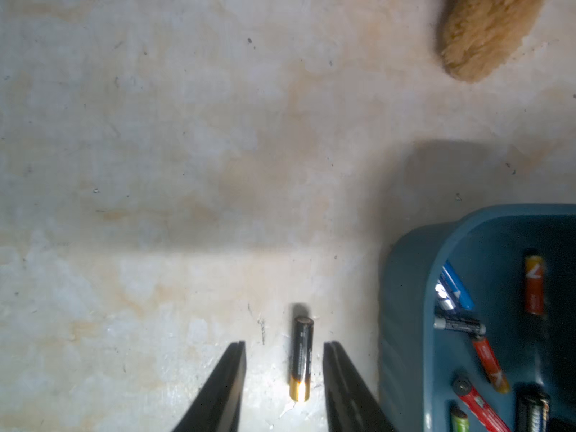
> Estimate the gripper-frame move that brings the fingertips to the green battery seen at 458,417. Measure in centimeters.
12.5 cm right, then 11.6 cm down, then 3.4 cm forward.
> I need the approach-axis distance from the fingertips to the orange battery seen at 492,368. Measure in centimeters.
5.1 cm.
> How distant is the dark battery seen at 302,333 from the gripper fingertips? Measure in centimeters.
7.0 cm.
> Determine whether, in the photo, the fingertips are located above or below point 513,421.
Above.
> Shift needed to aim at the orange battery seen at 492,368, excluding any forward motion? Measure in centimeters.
15.1 cm right, then 8.8 cm down.
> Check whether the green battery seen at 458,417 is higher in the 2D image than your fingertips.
No.
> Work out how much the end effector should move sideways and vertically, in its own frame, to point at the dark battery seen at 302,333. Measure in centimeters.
0.8 cm right, then 5.0 cm down.
